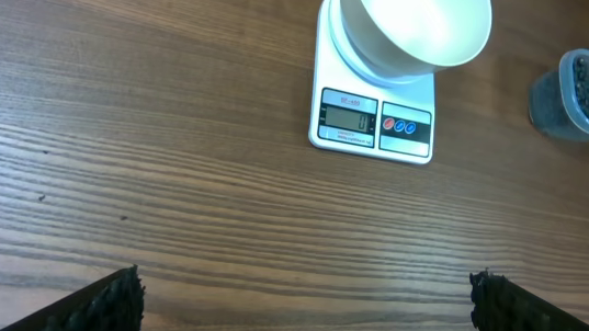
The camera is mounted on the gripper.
Q1. Compute the depth of the point at <370, 288> in camera coordinates. Reply in plain English.
A1. From the viewpoint of this photo, the point at <370, 288> is 369 millimeters away.

Q2. I'd like the distance from the camera to the point at <91, 248>. Reply in plain English.
A2. From the viewpoint of this photo, the point at <91, 248> is 300 millimeters away.

Q3. Report the depth value at the point at <257, 149>. Reply in plain English.
A3. Looking through the camera, the point at <257, 149> is about 360 millimeters away.

Q4. Along the viewing direction, how far away is the point at <294, 186>? Reply in plain English.
A4. The photo places the point at <294, 186> at a depth of 365 millimeters.

Q5. If I'm looking through this camera, how far away is the point at <169, 66>? Reply in plain English.
A5. In this image, the depth of the point at <169, 66> is roughly 348 millimeters.

